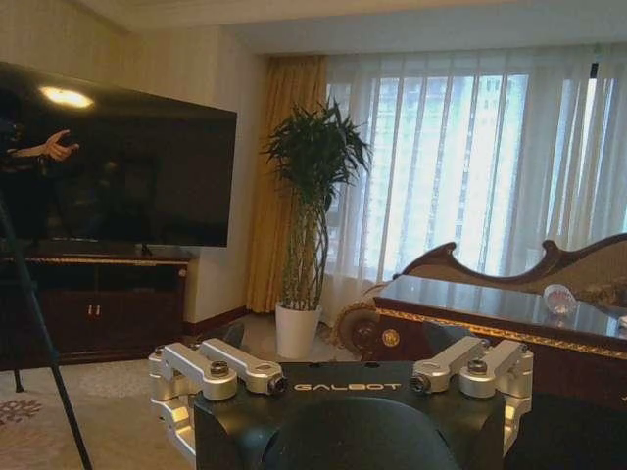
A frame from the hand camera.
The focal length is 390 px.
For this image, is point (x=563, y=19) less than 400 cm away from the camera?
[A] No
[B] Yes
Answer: B
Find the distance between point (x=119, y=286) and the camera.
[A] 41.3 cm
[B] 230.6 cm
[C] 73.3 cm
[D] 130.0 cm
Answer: B
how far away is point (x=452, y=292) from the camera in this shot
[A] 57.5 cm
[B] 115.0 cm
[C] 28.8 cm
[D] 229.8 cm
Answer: B
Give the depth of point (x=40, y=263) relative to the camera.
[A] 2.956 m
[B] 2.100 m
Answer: B
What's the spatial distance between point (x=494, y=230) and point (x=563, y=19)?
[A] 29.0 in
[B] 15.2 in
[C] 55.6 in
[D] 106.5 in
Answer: C
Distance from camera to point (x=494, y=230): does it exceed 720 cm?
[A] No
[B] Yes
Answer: A
